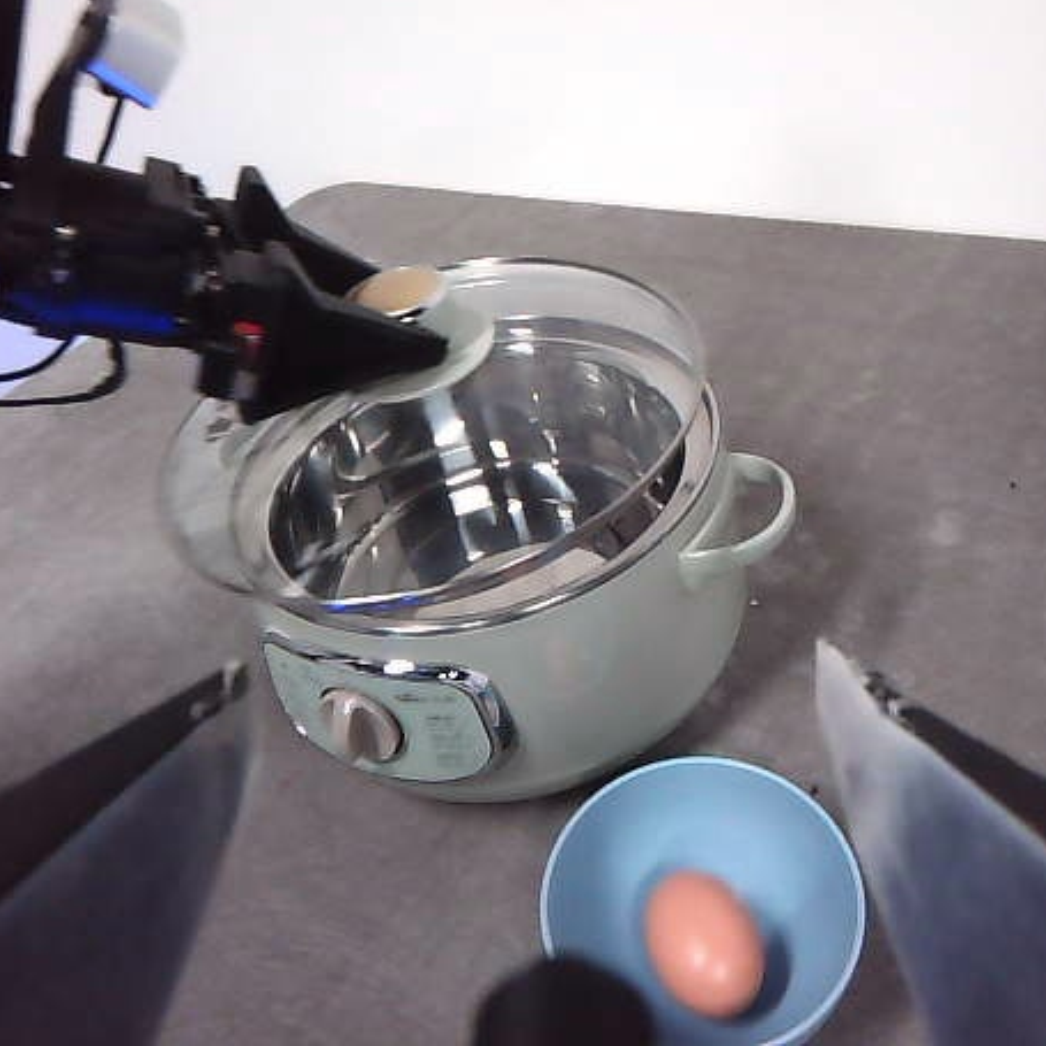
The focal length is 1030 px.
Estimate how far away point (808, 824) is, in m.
0.407
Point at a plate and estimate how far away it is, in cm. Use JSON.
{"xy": [805, 826], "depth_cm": 40.7}
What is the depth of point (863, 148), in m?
0.810
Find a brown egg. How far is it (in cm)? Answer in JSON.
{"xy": [706, 939], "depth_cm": 38.8}
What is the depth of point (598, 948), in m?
0.408
